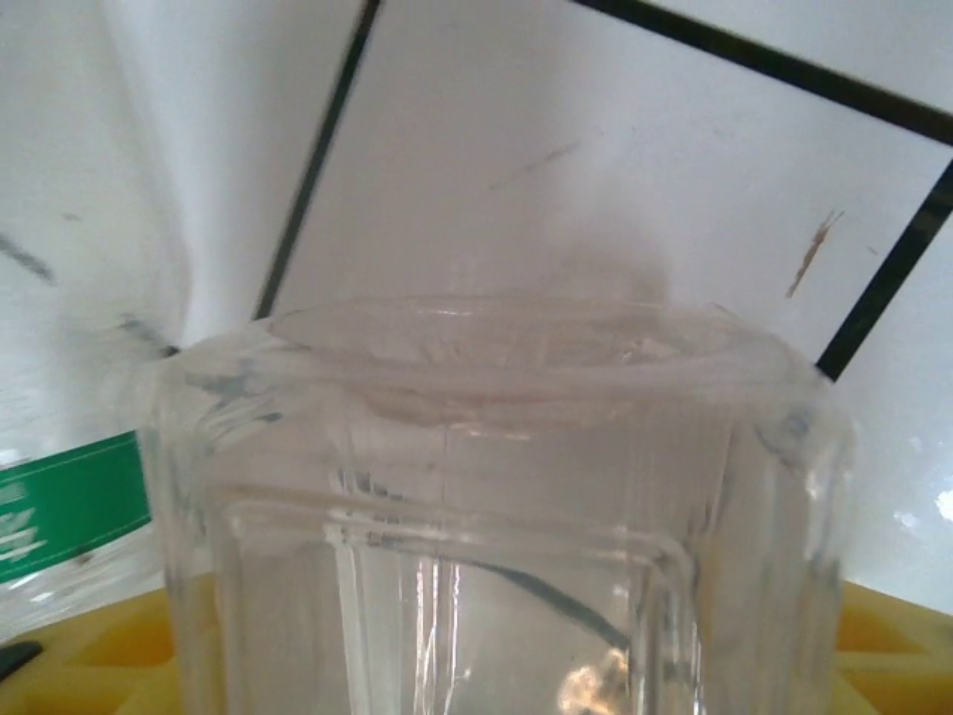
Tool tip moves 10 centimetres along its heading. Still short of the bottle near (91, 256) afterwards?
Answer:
No
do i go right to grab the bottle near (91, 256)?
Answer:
No
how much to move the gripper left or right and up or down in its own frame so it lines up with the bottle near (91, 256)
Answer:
Left 9.6 centimetres; up 3.2 centimetres
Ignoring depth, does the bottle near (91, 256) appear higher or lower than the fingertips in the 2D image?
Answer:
Higher
